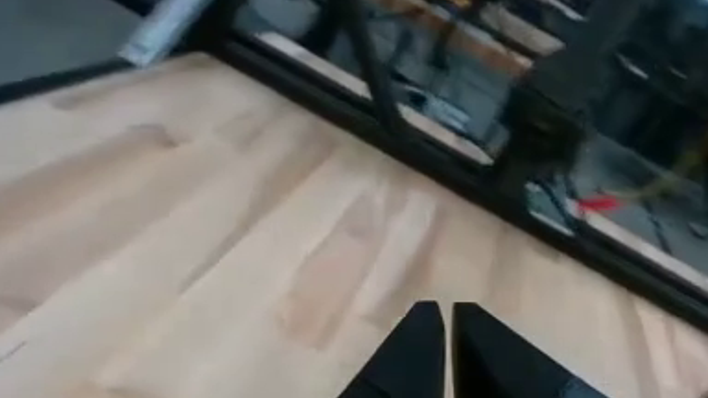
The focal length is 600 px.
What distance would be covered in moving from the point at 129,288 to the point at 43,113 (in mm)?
185

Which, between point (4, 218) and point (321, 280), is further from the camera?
point (321, 280)

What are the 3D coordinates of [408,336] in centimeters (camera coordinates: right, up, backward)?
(0.8, -2.0, -8.8)

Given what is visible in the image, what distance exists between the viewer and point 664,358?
535 millimetres

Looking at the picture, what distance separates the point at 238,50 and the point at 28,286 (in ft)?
1.426

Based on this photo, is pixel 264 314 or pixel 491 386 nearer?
pixel 491 386

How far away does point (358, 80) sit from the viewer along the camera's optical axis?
77.2 centimetres

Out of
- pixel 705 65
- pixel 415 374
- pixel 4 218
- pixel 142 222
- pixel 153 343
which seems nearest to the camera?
pixel 415 374

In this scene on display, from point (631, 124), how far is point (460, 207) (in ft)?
13.076

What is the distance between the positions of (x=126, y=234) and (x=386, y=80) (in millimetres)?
361

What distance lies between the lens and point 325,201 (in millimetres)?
516

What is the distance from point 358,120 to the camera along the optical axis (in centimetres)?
66.9

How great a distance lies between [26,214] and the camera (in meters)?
0.356

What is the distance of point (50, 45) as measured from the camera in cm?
259.7

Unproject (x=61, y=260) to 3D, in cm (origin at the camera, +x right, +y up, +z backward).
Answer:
(-15.8, -3.4, -33.8)

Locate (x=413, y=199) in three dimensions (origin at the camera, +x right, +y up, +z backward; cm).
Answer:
(6.0, -0.1, -59.5)

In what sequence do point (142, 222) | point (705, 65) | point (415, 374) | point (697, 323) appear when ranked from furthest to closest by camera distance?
1. point (705, 65)
2. point (697, 323)
3. point (142, 222)
4. point (415, 374)

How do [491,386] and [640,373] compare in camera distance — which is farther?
[640,373]

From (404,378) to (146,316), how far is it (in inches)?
11.16

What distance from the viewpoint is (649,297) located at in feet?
2.082

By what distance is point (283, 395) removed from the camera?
0.319 m

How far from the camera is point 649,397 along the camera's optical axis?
18.45 inches

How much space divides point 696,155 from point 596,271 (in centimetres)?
396.3
